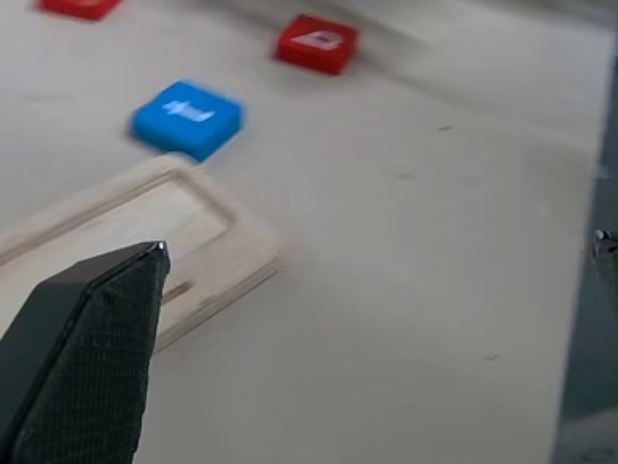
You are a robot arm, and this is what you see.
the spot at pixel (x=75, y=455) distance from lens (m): 0.068
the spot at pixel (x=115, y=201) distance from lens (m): 0.197
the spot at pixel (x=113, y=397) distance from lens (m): 0.079
